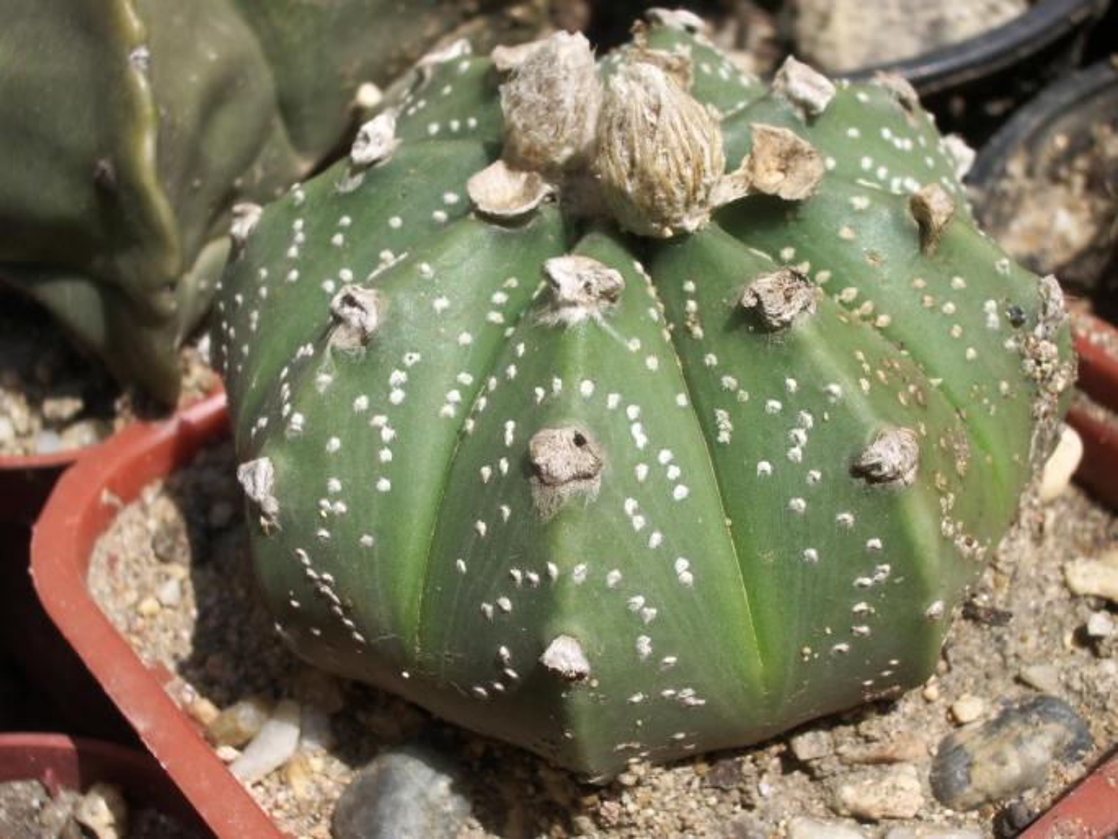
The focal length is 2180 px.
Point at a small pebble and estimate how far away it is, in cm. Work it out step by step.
Location: (1007, 753)
Opposite edges: (932, 789), (1079, 719)
Span in pixels = √((1079 - 932)² + (789 - 719)²) = 163 px
Actual span ≈ 1.3 cm
Depth = focal length × actual span / span in pixels = 2180 × 1.3 / 163 = 17.4 cm
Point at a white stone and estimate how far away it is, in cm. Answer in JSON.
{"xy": [270, 743], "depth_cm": 18.2}
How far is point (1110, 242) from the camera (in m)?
0.24
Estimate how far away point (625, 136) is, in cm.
15.7
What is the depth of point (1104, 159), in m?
0.24
